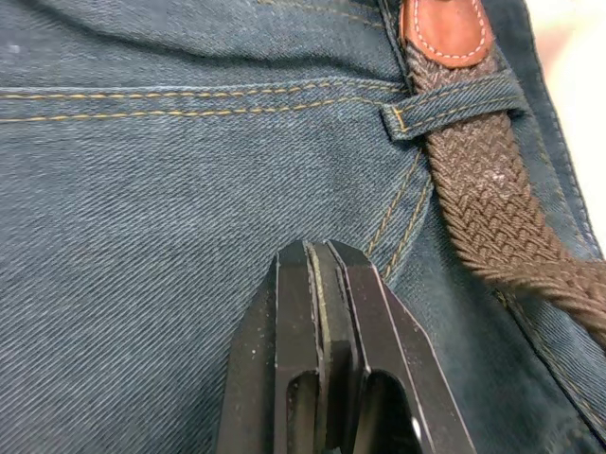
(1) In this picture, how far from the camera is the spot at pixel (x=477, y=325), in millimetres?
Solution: 102 mm.
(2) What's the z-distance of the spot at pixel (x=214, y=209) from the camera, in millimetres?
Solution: 93 mm.
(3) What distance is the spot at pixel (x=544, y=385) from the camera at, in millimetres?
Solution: 100 mm.
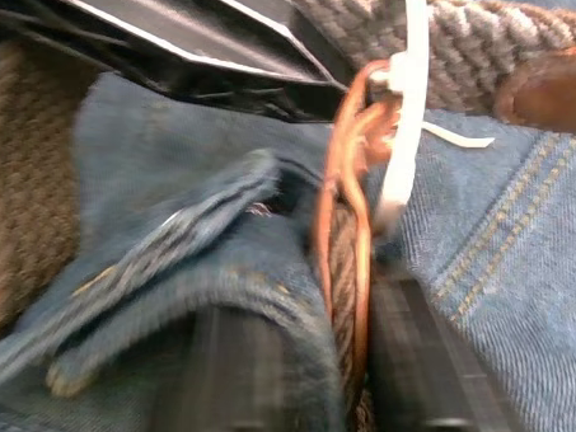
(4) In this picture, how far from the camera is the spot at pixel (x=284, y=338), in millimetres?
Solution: 63 mm.
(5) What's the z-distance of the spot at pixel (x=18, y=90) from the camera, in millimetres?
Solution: 93 mm.
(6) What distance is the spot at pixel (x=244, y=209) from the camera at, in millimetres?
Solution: 85 mm.
